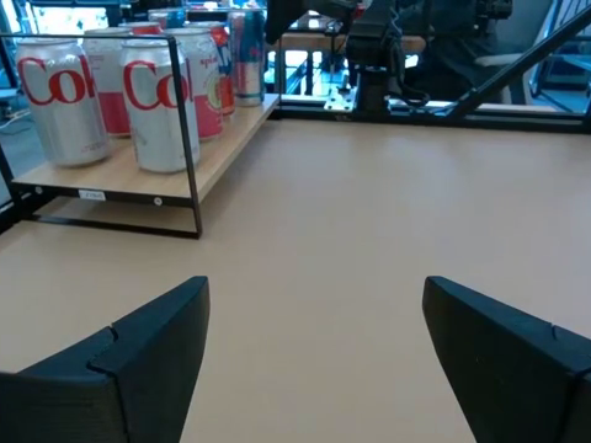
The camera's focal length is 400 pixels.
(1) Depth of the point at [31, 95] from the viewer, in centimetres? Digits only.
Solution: 37.0
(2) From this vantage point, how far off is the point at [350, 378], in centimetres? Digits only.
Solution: 26.0
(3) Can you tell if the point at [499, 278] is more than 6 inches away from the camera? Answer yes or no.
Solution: Yes.
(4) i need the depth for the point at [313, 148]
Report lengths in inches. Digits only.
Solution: 24.4
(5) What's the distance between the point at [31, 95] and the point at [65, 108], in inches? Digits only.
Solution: 1.3
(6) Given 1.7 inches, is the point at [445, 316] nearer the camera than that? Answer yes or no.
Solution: No.
